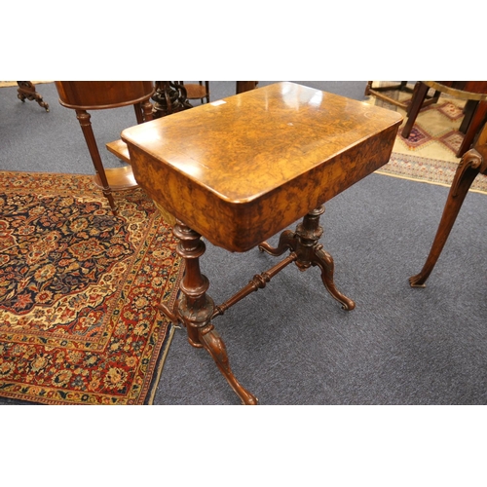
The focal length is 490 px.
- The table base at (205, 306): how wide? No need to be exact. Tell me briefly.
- Measured across, the table base at (205, 306) comes to 0.5 metres.
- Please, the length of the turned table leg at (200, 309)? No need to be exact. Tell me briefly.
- The estimated length of the turned table leg at (200, 309) is 0.6 metres.
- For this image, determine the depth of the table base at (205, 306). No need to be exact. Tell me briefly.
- The depth of the table base at (205, 306) is 1.5 metres.
